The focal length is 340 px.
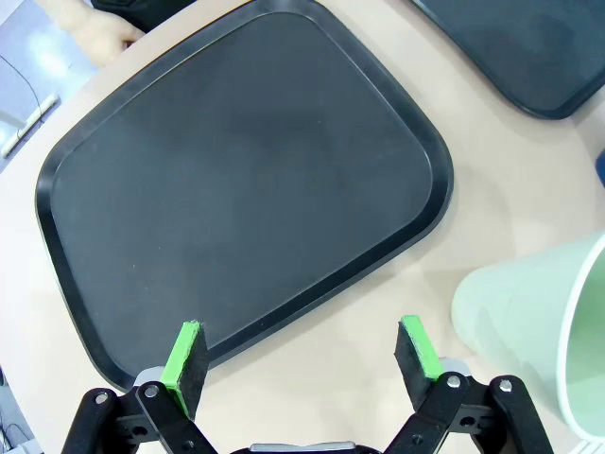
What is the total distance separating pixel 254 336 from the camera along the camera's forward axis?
0.782 ft

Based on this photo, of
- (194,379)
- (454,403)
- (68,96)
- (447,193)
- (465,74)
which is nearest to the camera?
(454,403)

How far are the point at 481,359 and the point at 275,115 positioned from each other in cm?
25.7

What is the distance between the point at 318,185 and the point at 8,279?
1.193 ft

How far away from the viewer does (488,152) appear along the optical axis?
0.249 m

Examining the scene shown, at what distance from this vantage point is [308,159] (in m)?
0.261

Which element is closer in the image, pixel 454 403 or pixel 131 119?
pixel 454 403

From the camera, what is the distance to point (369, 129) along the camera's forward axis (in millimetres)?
259

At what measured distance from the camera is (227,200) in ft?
0.868

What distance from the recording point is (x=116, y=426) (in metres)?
0.082

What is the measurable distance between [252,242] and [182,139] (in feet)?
0.364

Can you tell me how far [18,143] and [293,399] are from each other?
204.1 centimetres

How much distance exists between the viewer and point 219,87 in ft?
0.914

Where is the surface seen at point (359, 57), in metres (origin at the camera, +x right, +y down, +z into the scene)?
(0.049, -0.149, 0.262)

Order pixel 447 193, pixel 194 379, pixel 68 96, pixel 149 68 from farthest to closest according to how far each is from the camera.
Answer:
pixel 68 96 > pixel 149 68 > pixel 447 193 > pixel 194 379

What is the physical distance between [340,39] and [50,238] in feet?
1.092

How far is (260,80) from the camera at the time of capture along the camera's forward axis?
10.83 inches

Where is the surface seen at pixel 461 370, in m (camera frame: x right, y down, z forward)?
(0.052, 0.045, 0.097)

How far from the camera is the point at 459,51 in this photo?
26.3 cm

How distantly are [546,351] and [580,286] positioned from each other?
0.025m

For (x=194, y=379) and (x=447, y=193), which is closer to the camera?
(x=194, y=379)

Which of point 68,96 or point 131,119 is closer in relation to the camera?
point 131,119

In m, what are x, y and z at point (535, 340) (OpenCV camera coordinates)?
(0.087, 0.040, 0.102)
